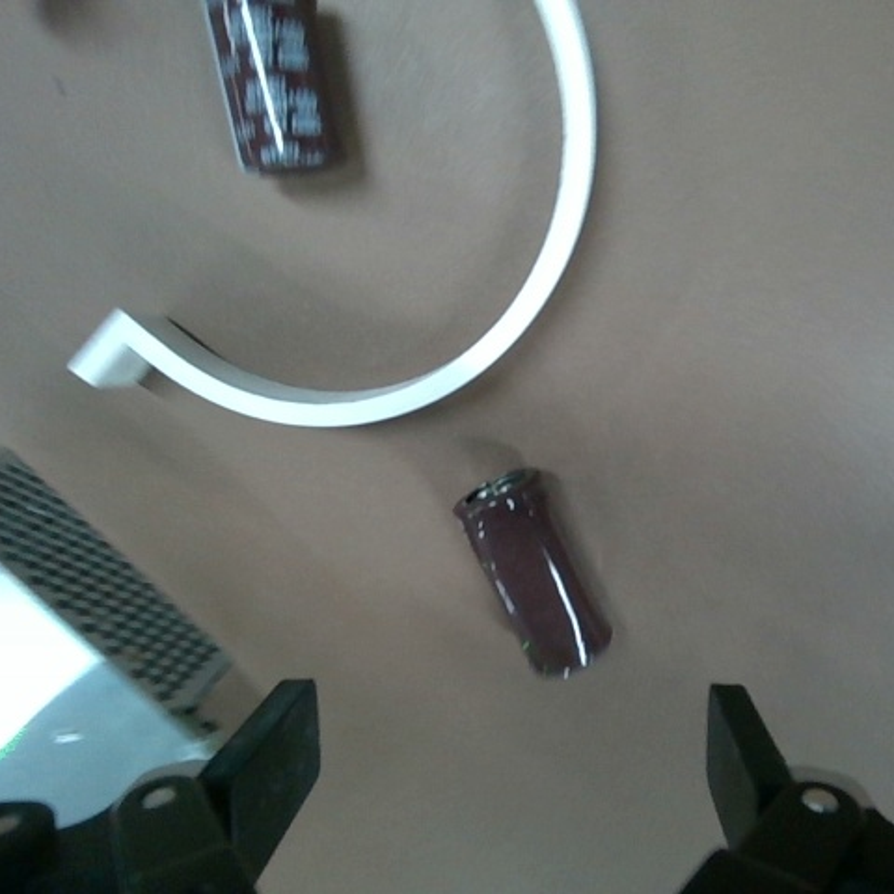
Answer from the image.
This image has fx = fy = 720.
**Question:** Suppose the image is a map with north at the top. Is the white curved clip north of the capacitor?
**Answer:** yes

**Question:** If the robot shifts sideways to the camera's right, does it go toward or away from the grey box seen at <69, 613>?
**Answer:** away from

